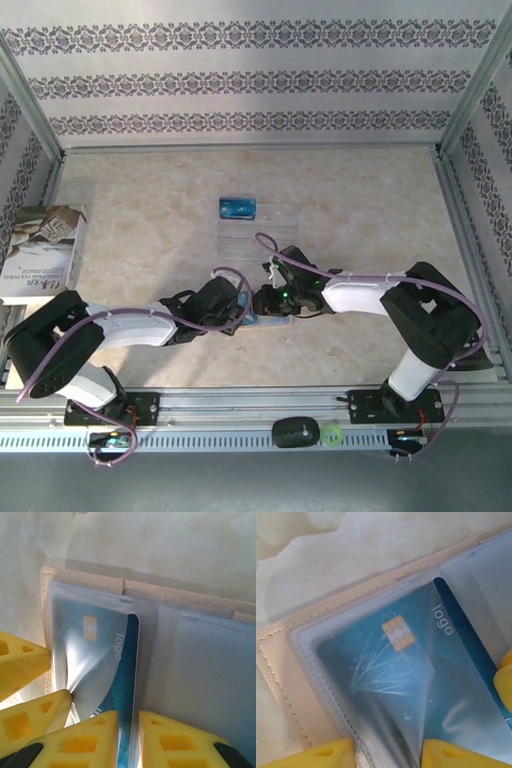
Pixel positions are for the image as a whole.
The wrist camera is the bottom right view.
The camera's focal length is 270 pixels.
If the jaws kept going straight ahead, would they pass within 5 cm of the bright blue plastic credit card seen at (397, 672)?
Yes.
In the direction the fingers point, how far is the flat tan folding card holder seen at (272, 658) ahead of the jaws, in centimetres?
About 1.9 cm.
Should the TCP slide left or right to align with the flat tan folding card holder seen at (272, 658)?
Left.
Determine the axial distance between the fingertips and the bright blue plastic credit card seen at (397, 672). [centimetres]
About 1.9 cm.
